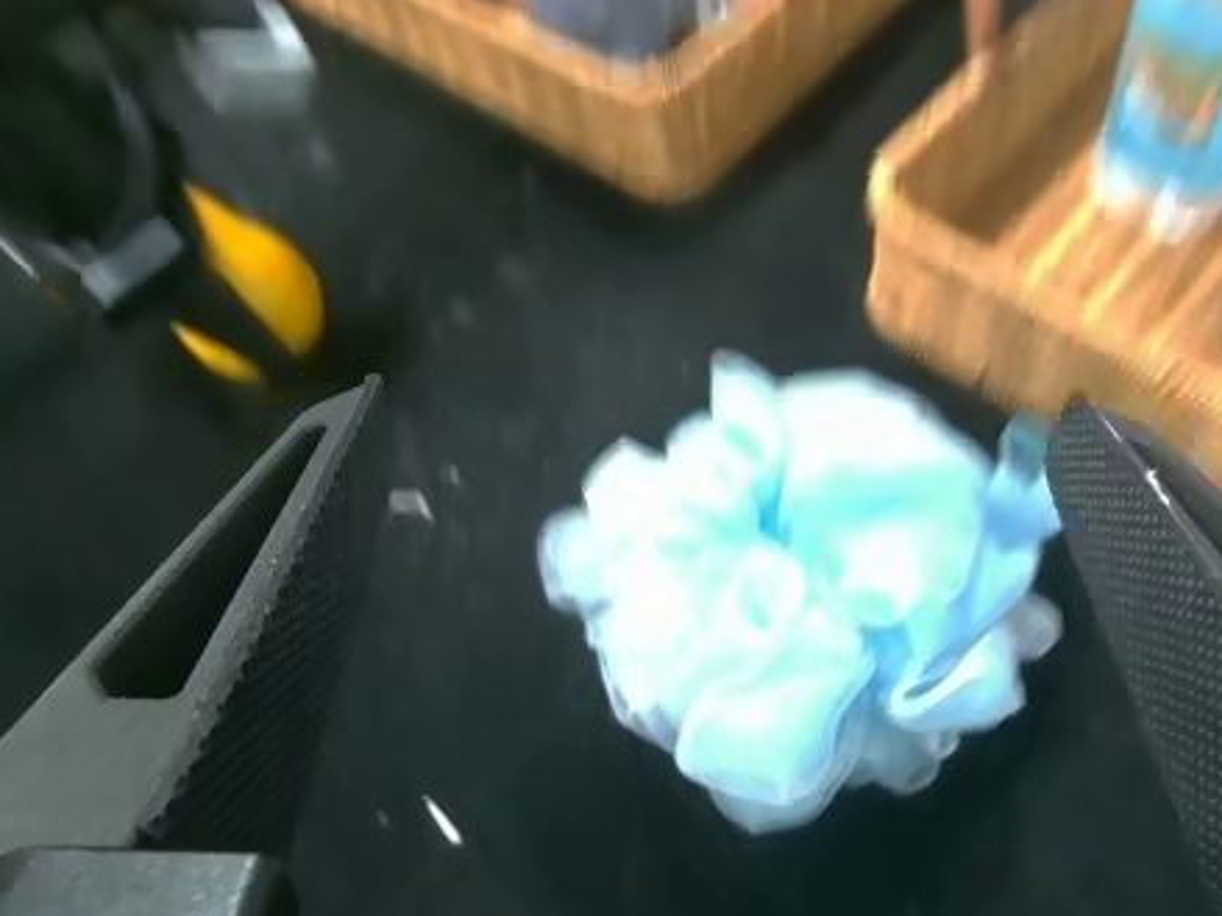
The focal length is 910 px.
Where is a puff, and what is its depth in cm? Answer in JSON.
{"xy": [814, 608], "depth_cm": 24.7}
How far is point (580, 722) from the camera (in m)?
0.337
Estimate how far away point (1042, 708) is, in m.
0.307
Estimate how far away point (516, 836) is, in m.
0.322
